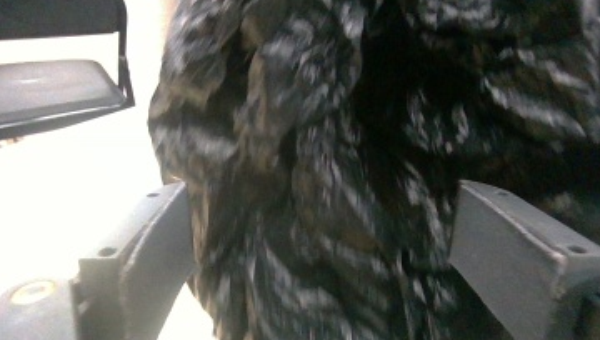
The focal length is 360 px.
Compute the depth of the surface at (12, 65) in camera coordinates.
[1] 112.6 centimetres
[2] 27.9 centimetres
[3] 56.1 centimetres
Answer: [1]
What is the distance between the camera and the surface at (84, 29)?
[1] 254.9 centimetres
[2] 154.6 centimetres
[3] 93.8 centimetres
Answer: [3]
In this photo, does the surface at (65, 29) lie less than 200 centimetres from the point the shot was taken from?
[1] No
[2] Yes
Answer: [2]
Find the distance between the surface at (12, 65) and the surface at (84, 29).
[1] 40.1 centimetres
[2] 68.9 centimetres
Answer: [1]
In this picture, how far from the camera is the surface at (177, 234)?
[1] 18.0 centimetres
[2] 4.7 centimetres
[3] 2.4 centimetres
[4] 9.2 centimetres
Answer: [4]
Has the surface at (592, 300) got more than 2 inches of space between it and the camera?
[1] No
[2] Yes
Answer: [2]
